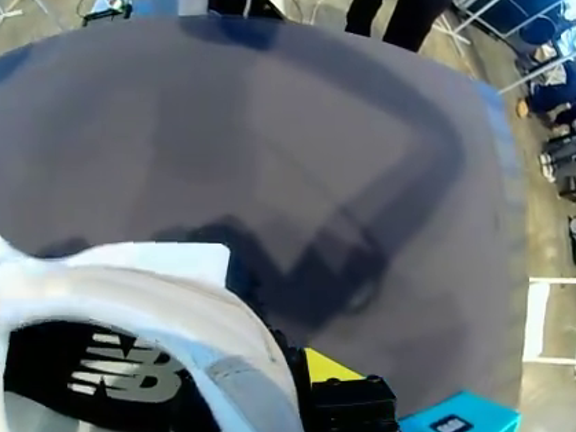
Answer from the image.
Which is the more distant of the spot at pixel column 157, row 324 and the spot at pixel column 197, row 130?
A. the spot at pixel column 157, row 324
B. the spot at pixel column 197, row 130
B.
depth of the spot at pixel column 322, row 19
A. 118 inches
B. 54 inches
B.
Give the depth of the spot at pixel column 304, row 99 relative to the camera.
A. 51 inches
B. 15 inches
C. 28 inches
B.
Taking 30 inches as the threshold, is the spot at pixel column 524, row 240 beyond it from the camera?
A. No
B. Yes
A.
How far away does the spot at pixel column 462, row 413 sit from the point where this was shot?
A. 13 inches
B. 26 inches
A.
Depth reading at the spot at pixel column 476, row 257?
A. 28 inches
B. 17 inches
B.
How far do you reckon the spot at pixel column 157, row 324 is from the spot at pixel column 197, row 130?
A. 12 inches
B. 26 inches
A.
